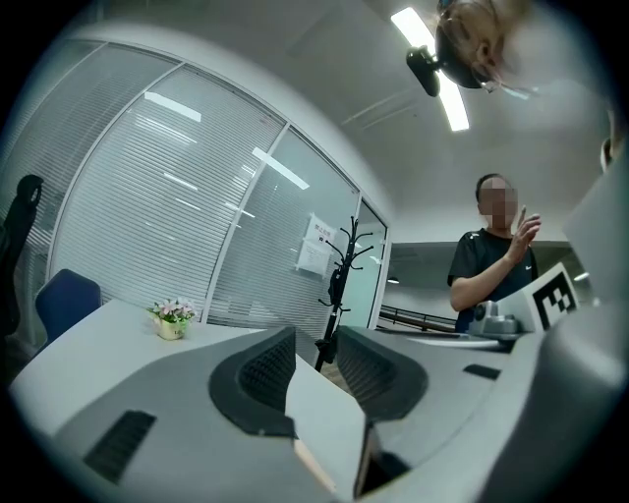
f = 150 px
1. Looking at this photo, what's the depth of the spot at pixel <206, 244> in cm? A rough figure will do. Number only.
73
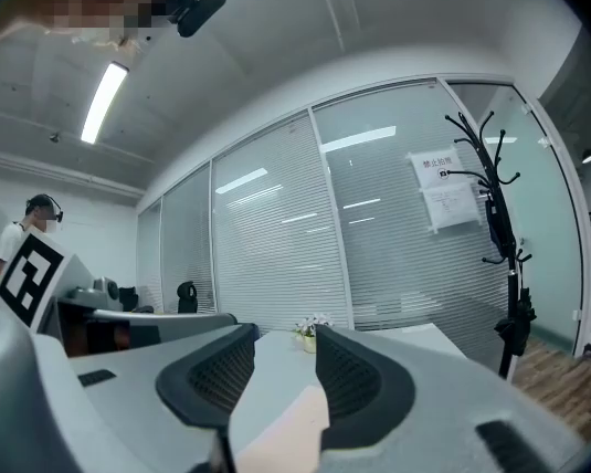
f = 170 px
2. Looking at this photo, what's the depth of the spot at pixel <368, 115> in cm? A rough figure will do. Number only.
99
